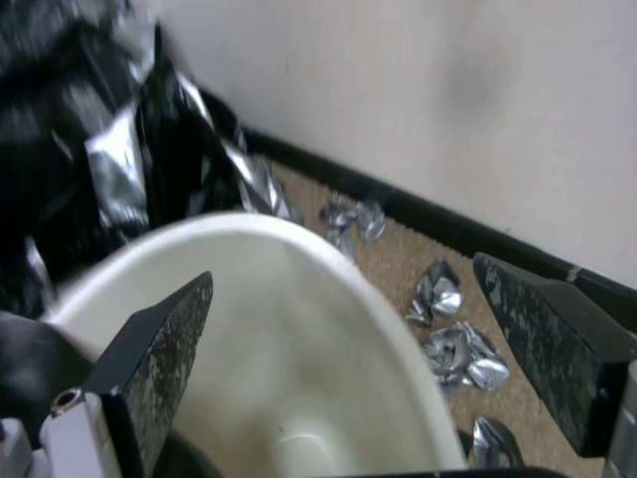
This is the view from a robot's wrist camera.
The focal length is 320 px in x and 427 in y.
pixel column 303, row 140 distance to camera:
57.1 cm
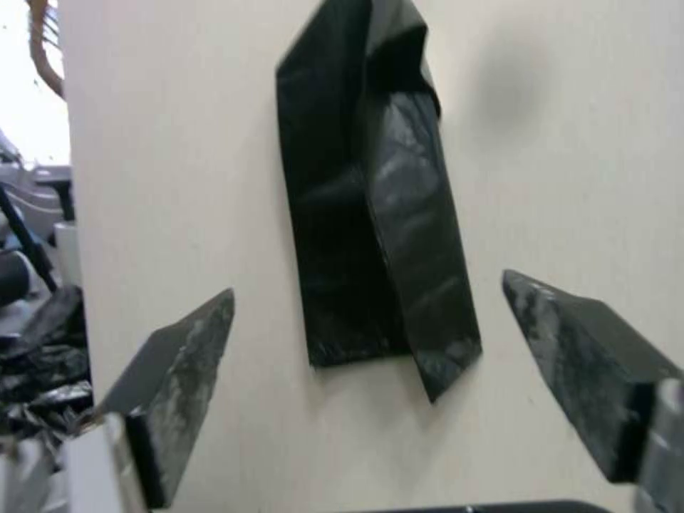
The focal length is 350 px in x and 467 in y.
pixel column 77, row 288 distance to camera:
76.4 cm
